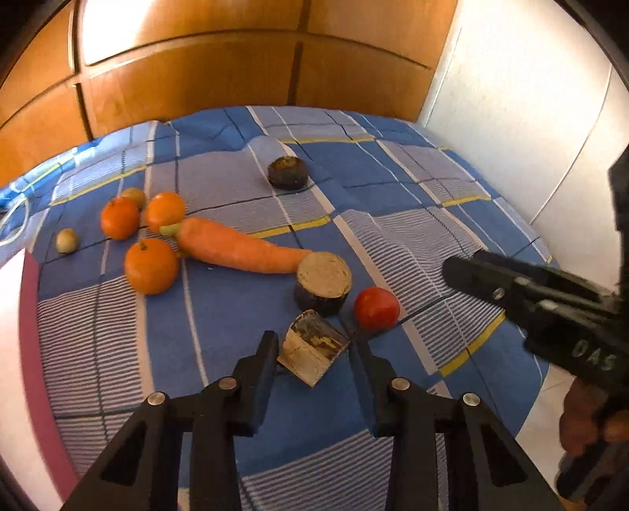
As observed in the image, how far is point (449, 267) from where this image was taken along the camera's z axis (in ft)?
0.39

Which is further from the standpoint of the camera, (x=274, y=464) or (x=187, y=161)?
(x=187, y=161)

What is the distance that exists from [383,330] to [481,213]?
27.9cm

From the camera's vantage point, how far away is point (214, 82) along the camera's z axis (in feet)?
0.95

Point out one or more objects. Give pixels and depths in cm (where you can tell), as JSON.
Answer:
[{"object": "blue plaid cloth", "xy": [243, 314], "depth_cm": 15.0}, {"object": "carrot", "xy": [240, 248], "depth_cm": 15.8}, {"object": "dark-skinned wedge", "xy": [313, 351], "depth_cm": 11.2}, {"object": "red tomato", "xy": [376, 307], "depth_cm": 14.2}, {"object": "dark round fruit", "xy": [287, 172], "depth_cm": 22.1}, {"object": "pink-rimmed tray", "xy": [15, 333]}]

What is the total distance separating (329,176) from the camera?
241 mm

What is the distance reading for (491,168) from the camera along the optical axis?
0.42 metres

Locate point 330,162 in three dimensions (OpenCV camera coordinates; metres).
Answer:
(0.023, -0.138, 0.277)

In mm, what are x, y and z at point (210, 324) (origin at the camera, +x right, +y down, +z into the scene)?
(-65, 32, 142)

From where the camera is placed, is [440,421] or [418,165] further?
[418,165]

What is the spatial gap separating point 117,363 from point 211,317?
76 mm

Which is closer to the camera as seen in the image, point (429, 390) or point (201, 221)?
point (429, 390)

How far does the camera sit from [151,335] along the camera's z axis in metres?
0.13

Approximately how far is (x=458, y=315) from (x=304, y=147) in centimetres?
26.6

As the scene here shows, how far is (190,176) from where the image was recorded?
0.736 ft

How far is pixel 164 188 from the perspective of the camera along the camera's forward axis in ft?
0.69

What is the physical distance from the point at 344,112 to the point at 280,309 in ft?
1.35

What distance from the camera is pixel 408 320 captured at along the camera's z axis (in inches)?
6.29
